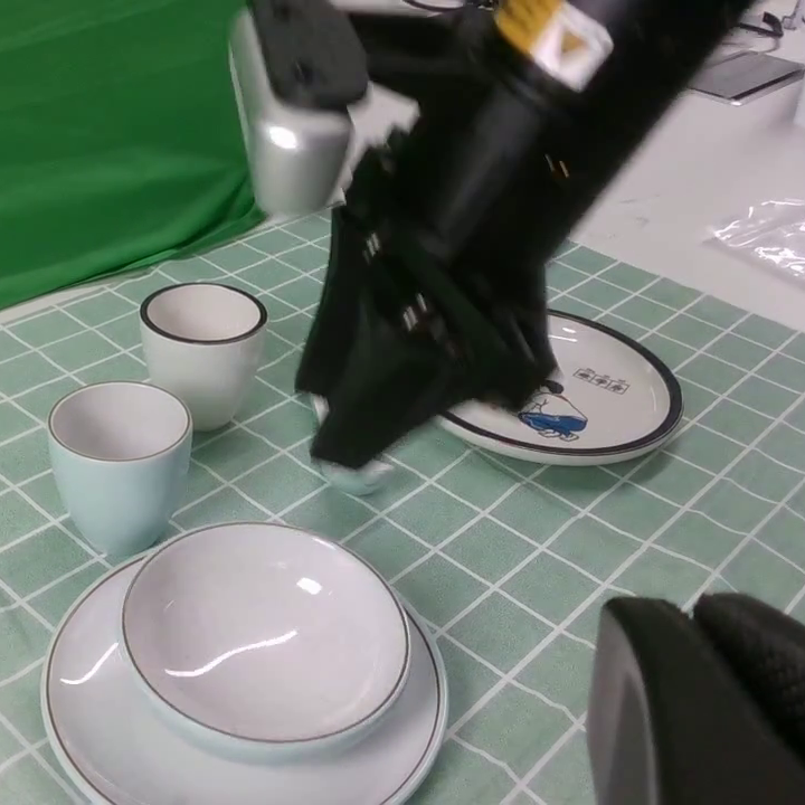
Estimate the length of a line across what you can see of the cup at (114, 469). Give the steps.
True span ~ 6.7 cm
Edges: (53, 469), (187, 469)
Apparent span = 187 - 53 = 134 px
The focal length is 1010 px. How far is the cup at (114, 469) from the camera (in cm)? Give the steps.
Distance from the camera = focal length * true span / apparent span = 1010 * 6.7 / 134 = 50.5 cm
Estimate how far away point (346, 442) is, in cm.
35.0
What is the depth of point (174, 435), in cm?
53.0
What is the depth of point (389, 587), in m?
0.502
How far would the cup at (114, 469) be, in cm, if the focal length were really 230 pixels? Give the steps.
Distance from the camera = focal length * true span / apparent span = 230 * 6.7 / 134 = 11.5 cm
